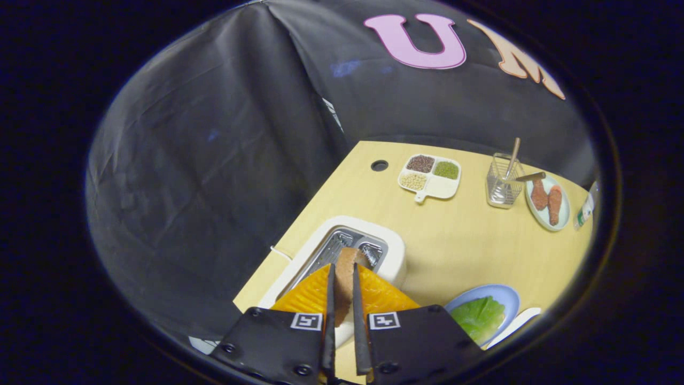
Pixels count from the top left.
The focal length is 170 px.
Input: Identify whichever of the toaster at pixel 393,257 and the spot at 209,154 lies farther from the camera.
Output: spot at 209,154
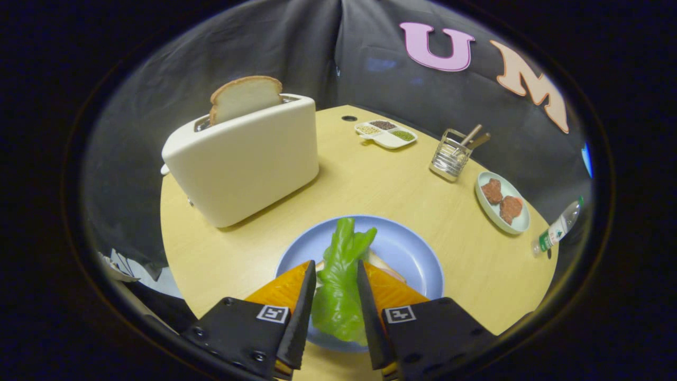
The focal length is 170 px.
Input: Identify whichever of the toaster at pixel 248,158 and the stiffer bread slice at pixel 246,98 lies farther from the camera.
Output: toaster
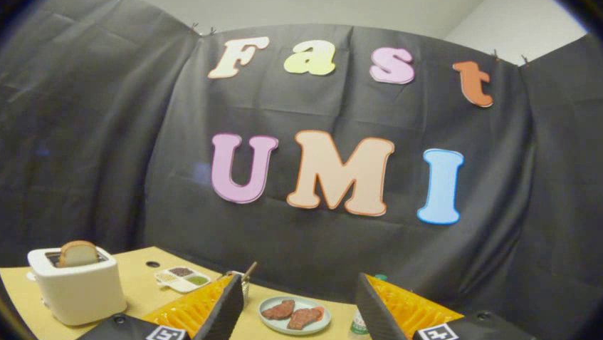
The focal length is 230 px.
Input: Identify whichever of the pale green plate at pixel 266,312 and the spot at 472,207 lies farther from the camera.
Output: spot at 472,207
